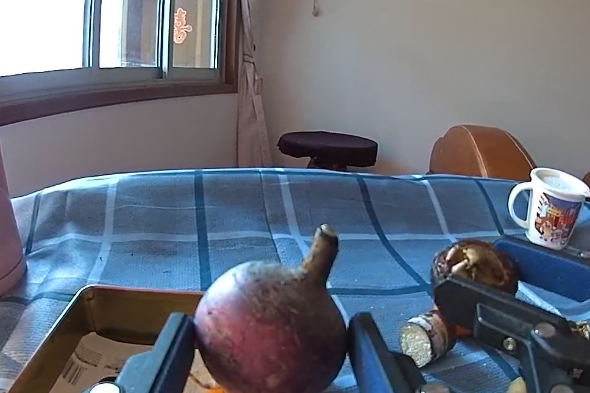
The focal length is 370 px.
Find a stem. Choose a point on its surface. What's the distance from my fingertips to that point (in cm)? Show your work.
Where the fingertips would meet: at (269, 323), depth: about 13.1 cm
Stem: at (320, 256), depth: about 11.5 cm
Forward = object depth - fingertip depth = 11.5 - 13.1 = -1.6 cm
Right of the fingertips: about 1.6 cm
Down from the fingertips: about -2.5 cm
Straight-line distance = sqrt(forward^2 + right^2 + down^2) = sqrt((-1.6)^2 + 1.6^2 + (-2.5)^2) = 3.4 cm
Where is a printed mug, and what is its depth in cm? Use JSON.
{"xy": [550, 208], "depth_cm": 41.0}
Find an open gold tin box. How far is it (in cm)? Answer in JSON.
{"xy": [63, 334], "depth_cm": 19.7}
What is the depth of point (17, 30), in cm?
90.9
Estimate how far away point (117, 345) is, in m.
0.239
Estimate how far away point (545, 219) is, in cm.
42.2
